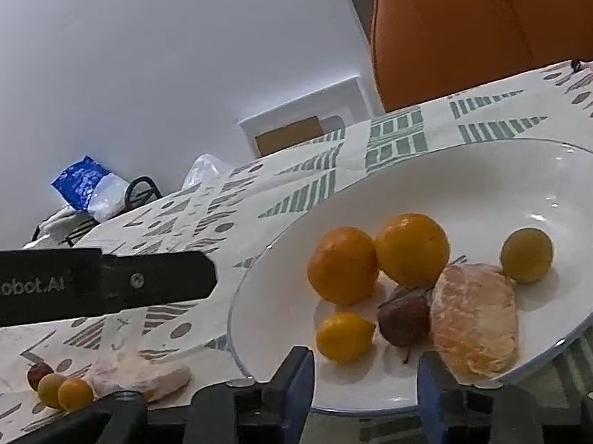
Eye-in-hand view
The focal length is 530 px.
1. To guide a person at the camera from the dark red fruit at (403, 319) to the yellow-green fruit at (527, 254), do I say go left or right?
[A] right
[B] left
A
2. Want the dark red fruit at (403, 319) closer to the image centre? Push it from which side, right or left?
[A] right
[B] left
A
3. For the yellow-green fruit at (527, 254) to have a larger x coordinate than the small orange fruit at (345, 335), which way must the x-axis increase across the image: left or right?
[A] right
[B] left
A
